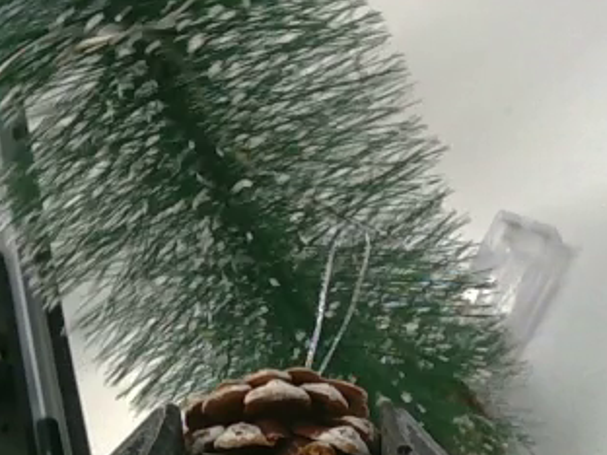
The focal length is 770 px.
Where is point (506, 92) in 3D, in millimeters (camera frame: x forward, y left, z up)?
(438, -114, 75)

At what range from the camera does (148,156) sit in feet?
0.51

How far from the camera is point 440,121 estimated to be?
0.45 m

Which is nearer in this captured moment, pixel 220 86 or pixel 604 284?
pixel 220 86

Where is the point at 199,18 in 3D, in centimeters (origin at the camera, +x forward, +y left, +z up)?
(15.3, 2.0, 4.0)

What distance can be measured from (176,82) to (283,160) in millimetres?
29

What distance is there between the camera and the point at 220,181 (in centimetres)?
16.4

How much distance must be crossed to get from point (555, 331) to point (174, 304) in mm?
256

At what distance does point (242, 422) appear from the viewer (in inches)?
5.16

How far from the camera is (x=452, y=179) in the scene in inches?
16.91

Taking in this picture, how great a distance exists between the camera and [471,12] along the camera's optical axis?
472mm

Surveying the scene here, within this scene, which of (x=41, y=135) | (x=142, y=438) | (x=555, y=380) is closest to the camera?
(x=142, y=438)

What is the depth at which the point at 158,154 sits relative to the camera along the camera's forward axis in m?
0.15

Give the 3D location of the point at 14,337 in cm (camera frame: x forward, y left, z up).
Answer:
(51.7, 19.8, -7.6)

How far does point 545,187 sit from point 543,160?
0.64 inches

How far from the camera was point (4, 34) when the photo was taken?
0.459ft

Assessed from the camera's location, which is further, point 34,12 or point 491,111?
point 491,111

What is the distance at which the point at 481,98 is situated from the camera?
44.4 centimetres

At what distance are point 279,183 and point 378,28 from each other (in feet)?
1.14

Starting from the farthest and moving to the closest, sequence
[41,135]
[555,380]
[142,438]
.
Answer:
[555,380] > [41,135] > [142,438]

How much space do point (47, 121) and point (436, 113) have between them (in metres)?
0.33
